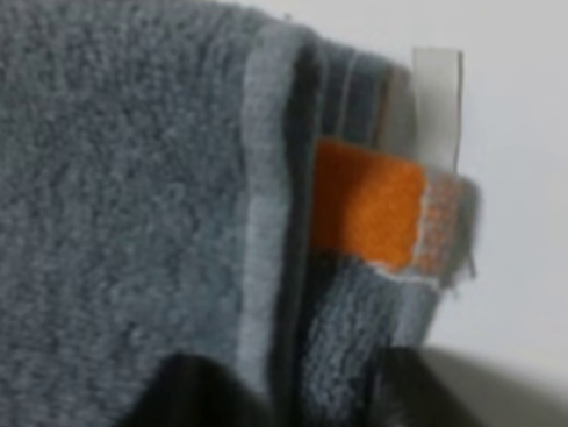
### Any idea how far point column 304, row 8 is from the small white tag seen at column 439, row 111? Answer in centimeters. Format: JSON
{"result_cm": 2.8}

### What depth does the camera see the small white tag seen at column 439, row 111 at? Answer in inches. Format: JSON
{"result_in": 4.4}

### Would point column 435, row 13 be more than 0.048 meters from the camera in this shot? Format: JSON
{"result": true}

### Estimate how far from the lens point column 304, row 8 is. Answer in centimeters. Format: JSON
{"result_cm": 11.8}

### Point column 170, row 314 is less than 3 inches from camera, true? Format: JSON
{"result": false}

